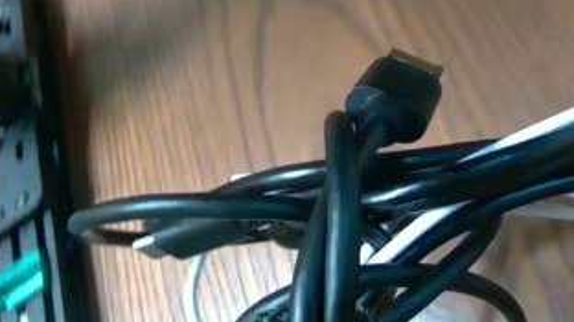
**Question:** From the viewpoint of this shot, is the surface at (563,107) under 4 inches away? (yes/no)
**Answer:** No

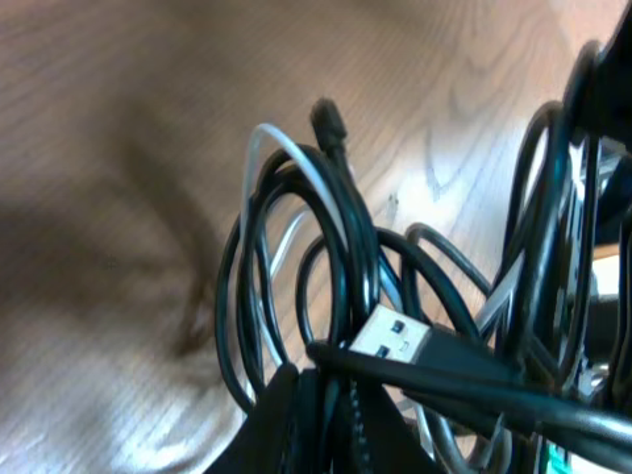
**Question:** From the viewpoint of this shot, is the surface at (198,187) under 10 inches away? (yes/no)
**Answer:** Yes

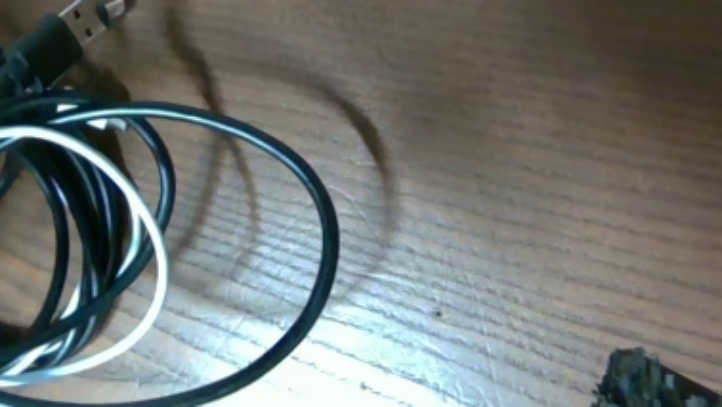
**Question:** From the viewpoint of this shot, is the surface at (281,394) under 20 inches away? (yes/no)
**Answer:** Yes

